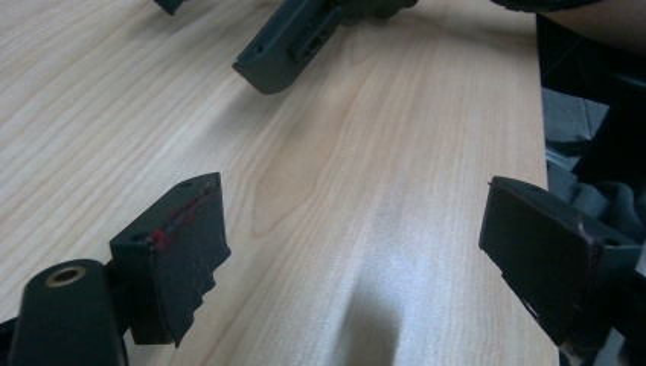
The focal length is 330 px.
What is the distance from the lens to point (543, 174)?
184 mm

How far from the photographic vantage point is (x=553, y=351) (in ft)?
0.410

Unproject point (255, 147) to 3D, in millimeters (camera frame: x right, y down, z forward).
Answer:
(-32, -17, 154)

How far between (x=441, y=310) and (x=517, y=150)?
4.53 inches

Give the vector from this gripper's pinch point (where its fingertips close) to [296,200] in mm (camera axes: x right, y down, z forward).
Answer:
(-21, 0, 29)

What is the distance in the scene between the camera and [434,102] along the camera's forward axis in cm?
20.1

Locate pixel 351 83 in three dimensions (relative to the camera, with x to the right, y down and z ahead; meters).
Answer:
(0.017, -0.059, 0.196)

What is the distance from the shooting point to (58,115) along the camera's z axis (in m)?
0.142

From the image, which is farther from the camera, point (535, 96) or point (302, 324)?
point (535, 96)

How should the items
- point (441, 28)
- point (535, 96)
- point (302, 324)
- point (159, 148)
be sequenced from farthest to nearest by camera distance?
point (441, 28), point (535, 96), point (159, 148), point (302, 324)

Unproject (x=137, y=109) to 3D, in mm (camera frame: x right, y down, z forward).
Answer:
(-86, -34, 152)

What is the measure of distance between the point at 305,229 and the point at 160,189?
0.198 ft

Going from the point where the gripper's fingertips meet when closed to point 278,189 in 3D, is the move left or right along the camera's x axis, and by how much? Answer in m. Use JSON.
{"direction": "left", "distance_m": 0.029}

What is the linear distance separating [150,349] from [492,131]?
19.8 centimetres

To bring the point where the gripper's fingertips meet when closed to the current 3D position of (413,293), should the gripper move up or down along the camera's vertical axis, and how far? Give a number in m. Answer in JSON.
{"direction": "down", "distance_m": 0.036}

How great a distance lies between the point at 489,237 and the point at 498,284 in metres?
0.057

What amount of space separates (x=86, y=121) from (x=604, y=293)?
184 mm

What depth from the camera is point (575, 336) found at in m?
0.069

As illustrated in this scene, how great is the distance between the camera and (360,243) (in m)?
0.137

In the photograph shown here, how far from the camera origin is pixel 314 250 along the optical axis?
131 millimetres

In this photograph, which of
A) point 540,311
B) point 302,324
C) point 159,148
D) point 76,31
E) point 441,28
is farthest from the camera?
point 441,28

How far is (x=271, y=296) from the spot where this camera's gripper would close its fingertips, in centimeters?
4.3

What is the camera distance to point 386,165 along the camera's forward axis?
164 millimetres

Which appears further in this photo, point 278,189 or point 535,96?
point 535,96

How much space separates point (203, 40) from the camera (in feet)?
0.617

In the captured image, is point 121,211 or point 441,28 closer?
point 121,211

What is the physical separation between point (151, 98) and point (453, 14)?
9.69 inches
